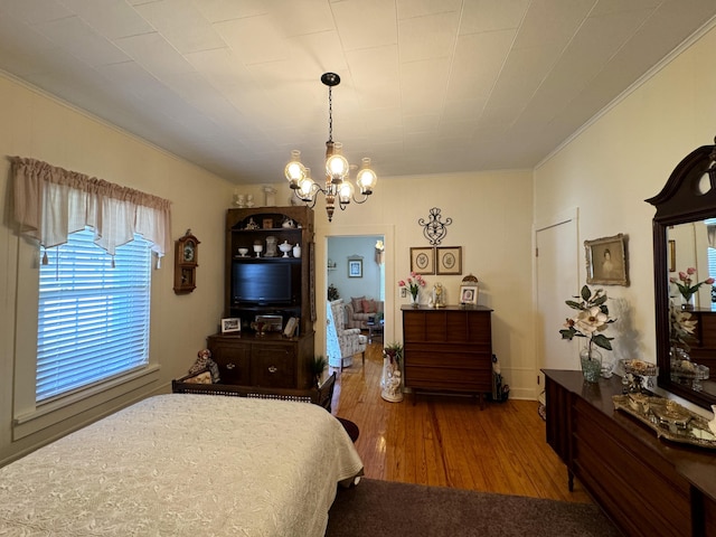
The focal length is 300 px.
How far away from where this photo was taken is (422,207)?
3836 millimetres

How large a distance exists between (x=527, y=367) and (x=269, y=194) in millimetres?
3912

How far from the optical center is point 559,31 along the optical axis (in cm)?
152

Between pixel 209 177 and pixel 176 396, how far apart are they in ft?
8.79

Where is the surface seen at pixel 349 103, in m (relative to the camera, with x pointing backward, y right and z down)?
(-2.18, -0.06, -1.20)

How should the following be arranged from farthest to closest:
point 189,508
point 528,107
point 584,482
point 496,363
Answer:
point 496,363 > point 528,107 > point 584,482 > point 189,508

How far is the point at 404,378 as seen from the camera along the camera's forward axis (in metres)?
3.41

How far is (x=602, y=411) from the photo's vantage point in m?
1.60

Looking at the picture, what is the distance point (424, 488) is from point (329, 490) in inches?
36.2

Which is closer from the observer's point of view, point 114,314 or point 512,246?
point 114,314

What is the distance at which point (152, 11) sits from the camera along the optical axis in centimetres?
140

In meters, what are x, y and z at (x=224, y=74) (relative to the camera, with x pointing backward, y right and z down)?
(-1.85, -0.83, -1.20)

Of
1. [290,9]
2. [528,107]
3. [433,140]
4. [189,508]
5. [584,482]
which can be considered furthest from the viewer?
[433,140]

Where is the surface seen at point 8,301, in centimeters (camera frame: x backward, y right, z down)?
(-185, -216, 20)

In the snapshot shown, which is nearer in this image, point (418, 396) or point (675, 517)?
point (675, 517)

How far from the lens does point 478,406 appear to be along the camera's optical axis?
11.1ft

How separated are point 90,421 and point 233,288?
75.8 inches

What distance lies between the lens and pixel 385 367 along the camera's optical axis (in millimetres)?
3678

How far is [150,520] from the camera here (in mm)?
985

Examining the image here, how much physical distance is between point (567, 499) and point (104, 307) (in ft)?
12.2

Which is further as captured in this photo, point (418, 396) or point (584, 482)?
point (418, 396)

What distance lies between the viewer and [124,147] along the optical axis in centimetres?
260

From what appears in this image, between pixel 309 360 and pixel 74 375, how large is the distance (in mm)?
2189
